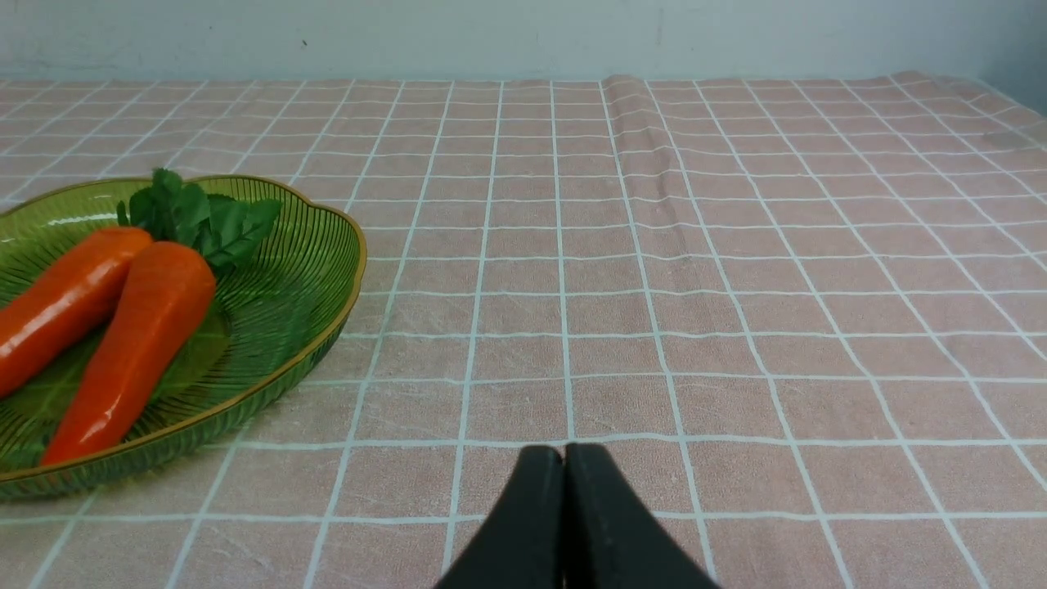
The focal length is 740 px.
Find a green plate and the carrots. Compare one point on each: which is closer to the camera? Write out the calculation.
Green plate: at (311, 277), depth ≈ 40.0 cm
Carrots: at (61, 303), depth ≈ 33.3 cm
Compare the depths: 33.3 < 40.0
Answer: carrots
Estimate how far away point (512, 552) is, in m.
0.08
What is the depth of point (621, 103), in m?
0.66
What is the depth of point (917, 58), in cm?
71.5
